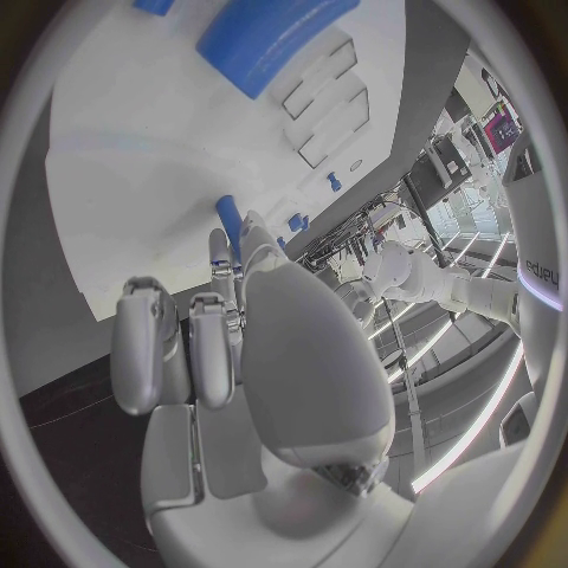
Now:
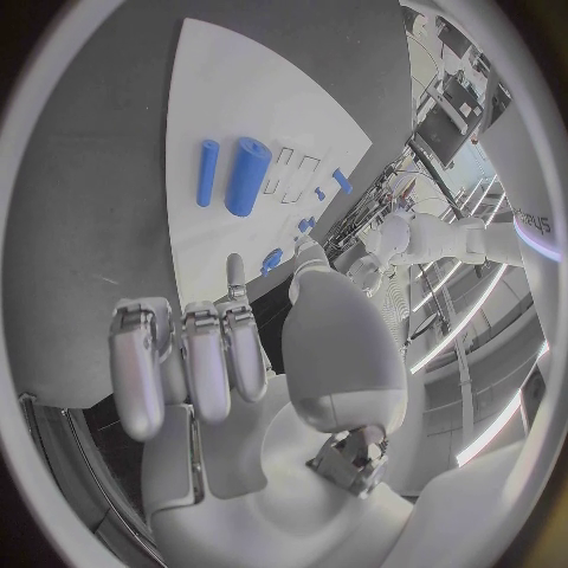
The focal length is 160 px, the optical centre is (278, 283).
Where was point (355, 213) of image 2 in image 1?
[336, 234]
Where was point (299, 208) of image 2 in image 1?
[300, 195]
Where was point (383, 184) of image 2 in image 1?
[370, 211]
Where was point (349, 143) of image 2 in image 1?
[380, 138]
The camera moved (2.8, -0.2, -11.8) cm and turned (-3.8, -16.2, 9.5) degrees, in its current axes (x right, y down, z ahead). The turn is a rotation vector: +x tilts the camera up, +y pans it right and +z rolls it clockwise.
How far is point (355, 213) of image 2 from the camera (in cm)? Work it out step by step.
In image 1: (336, 234)
Lens distortion: too large to triangulate
Depth ~ 66.6 cm
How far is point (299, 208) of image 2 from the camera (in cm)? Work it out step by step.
In image 1: (300, 195)
Lens distortion: too large to triangulate
Depth ~ 30.2 cm
